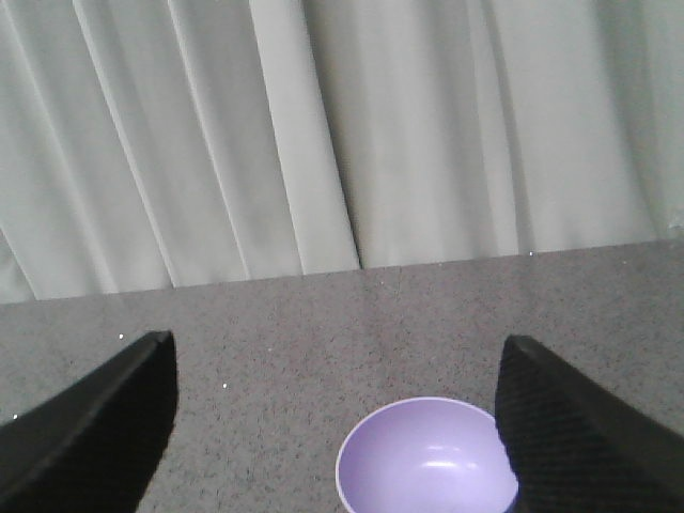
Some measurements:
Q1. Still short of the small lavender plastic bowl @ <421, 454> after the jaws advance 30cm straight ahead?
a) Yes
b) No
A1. b

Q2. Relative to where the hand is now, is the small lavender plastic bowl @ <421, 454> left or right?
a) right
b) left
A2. a

